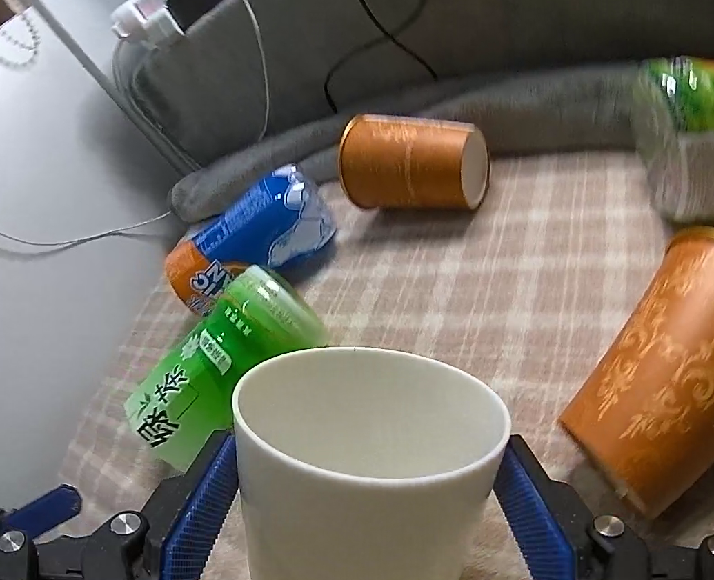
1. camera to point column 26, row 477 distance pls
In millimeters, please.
339
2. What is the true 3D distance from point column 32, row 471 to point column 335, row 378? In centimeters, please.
45.5
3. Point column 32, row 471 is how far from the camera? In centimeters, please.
34.7
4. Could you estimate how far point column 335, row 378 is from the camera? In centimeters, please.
13.5
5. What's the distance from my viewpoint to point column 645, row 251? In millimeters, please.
185
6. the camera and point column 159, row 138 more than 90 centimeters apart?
No
